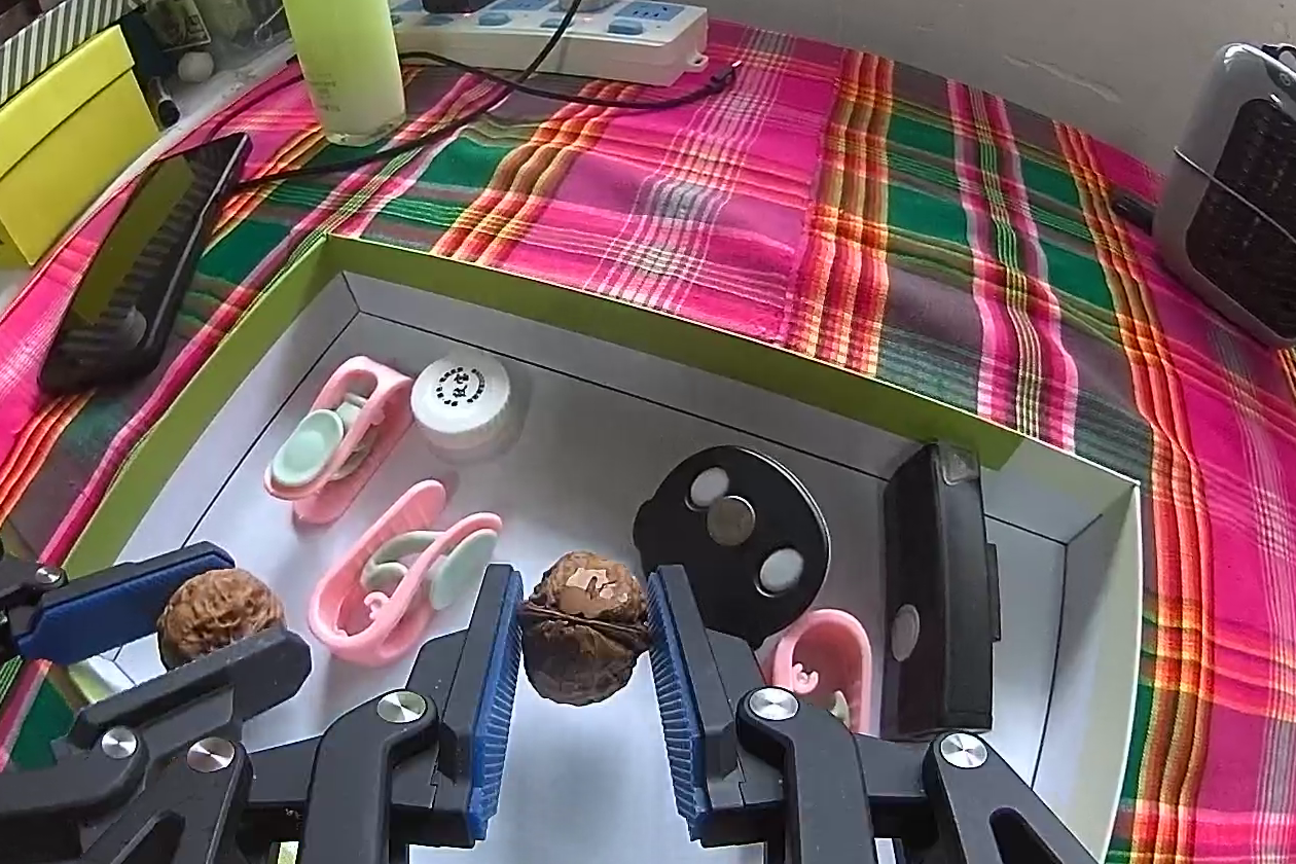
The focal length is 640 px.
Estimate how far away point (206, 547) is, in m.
0.133
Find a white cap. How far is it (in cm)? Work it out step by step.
Position in the image: (465, 411)
Opposite edges: (438, 359), (494, 452)
Size in the image = sqrt((494 - 438)^2 + (452 - 359)^2) = 109 px
Physical size ≈ 2.9 cm
Distance = focal length * physical size / size in the image = 640 * 2.9 / 109 = 17.0 cm
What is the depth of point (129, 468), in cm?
13.5
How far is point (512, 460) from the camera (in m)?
0.169
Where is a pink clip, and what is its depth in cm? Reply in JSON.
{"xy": [373, 607], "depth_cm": 13.2}
